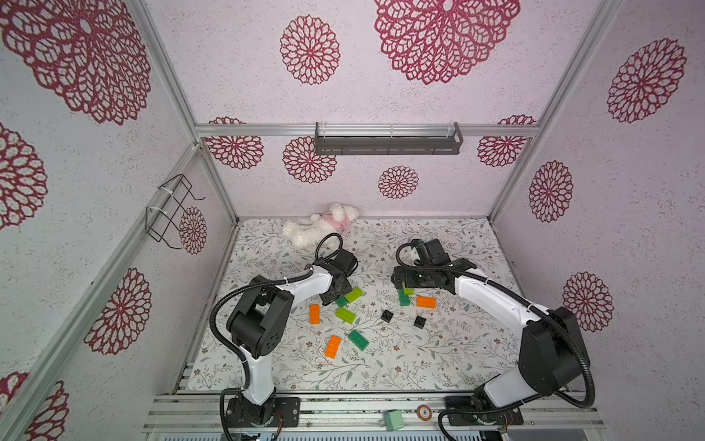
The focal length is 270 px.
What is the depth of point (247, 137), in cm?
98.0
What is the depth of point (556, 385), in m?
0.439
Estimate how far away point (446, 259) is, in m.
0.694
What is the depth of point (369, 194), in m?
1.191
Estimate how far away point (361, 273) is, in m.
1.050
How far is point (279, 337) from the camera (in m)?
0.537
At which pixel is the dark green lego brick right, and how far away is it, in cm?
(404, 298), 96.7 cm
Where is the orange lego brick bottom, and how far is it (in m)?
(331, 350), 0.851 m
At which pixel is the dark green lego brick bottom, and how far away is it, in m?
(358, 340), 0.871 m
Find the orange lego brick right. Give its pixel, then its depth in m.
(423, 302), 0.959 m
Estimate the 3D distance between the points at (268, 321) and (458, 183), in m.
0.966
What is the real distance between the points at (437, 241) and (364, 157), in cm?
50.6
